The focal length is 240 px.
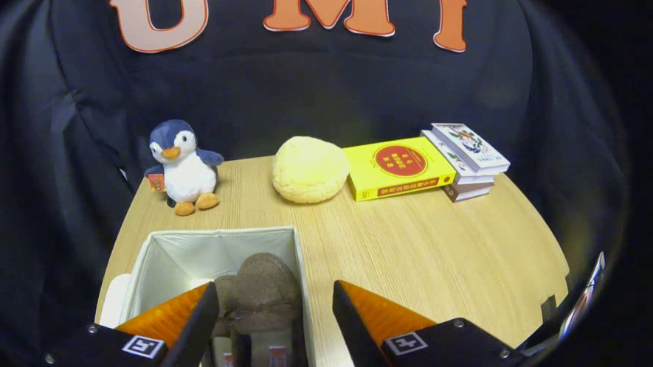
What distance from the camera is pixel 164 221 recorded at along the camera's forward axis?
1.450 ft

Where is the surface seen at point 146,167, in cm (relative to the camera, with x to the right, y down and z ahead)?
(-64.7, -7.3, 70.3)

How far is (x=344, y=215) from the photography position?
1.660ft

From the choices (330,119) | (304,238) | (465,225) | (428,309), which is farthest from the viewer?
(330,119)

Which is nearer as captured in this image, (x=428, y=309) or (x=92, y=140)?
(x=428, y=309)

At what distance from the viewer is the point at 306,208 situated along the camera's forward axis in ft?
1.68

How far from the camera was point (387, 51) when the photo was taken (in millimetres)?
584

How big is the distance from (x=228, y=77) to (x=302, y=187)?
1.344 feet

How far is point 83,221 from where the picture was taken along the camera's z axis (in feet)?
1.60

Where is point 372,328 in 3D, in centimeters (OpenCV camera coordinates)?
(2.6, 7.5, 9.2)

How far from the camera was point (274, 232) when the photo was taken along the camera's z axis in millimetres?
266

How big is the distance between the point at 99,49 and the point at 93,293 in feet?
3.25

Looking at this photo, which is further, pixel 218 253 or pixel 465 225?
pixel 465 225

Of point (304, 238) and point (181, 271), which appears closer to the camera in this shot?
point (181, 271)

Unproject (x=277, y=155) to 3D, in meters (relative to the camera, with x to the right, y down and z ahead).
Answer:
(-0.105, -0.069, 0.511)

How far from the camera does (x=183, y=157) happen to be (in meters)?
0.42

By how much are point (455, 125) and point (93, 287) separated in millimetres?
1452

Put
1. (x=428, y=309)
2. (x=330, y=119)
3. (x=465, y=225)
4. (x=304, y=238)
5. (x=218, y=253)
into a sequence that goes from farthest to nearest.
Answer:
1. (x=330, y=119)
2. (x=465, y=225)
3. (x=304, y=238)
4. (x=428, y=309)
5. (x=218, y=253)

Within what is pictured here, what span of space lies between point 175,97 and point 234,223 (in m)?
0.47

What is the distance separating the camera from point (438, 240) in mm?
464

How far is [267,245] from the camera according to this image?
0.912 ft

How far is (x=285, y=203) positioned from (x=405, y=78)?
0.56 meters

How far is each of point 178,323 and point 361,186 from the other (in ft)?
1.56
